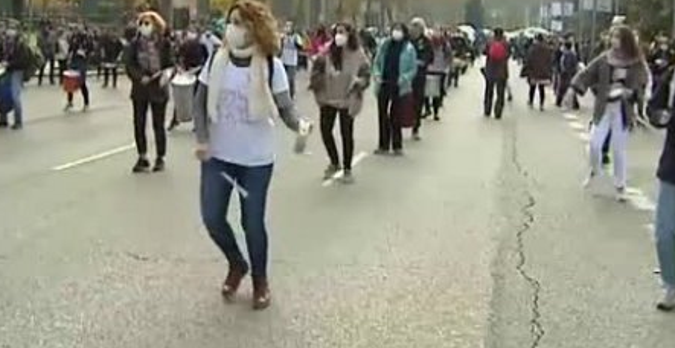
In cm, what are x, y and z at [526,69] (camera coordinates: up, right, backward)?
(233, 422, -3284)

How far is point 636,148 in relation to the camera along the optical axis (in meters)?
21.1

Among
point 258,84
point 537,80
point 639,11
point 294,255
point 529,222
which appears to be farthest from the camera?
point 639,11

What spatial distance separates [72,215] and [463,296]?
174 inches

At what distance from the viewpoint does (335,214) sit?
1247 centimetres

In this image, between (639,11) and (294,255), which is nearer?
(294,255)

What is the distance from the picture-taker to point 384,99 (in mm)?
18142

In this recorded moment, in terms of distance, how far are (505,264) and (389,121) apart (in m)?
8.55

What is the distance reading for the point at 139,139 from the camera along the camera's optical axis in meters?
15.7

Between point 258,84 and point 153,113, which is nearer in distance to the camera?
point 258,84

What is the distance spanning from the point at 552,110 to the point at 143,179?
1785cm

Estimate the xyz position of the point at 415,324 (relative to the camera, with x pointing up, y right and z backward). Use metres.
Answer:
(-0.80, 0.41, -7.86)

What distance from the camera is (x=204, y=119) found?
8.24 meters

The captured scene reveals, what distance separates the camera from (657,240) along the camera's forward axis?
8.48m

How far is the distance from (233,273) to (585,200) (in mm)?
6297

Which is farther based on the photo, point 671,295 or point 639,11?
point 639,11

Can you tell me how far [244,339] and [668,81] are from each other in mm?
2954

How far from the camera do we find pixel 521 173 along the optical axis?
16676 millimetres

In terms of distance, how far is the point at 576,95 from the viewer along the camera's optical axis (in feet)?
47.1

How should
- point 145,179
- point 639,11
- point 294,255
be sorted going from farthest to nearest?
point 639,11, point 145,179, point 294,255

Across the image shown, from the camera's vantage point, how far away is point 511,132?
24.0 meters

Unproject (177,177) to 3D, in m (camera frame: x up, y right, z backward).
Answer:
(-0.04, -1.64, -15.10)

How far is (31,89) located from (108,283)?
2975 centimetres
